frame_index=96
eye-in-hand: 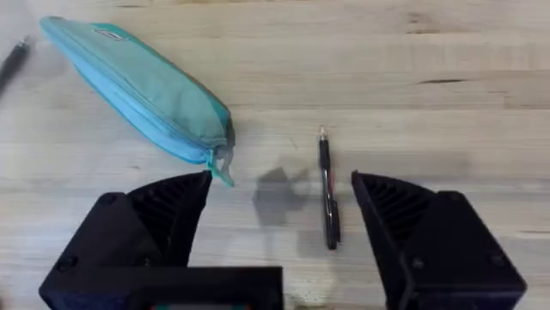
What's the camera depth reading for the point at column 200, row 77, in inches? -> 15.7 inches
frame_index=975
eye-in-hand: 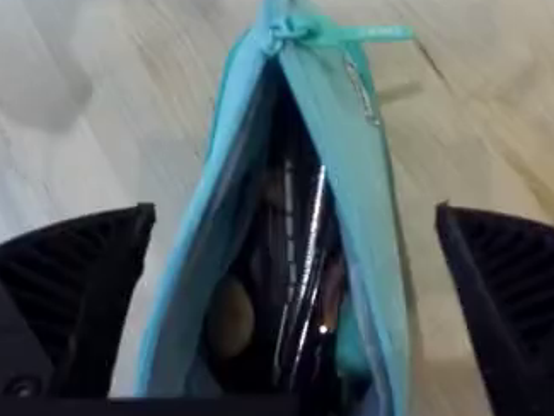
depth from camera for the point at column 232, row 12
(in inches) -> 14.1 inches
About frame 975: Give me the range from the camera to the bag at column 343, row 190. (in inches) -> 9.1 inches
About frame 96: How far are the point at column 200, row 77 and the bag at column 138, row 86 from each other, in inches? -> 4.0 inches
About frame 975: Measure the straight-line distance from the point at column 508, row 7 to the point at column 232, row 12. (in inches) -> 6.1 inches
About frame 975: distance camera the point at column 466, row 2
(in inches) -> 13.2 inches
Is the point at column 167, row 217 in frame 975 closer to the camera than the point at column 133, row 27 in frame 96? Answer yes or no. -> yes
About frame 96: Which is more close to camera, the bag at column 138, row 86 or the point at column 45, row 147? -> the bag at column 138, row 86
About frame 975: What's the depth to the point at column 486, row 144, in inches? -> 12.7 inches
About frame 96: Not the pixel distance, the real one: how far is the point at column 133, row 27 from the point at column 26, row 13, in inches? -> 6.2 inches
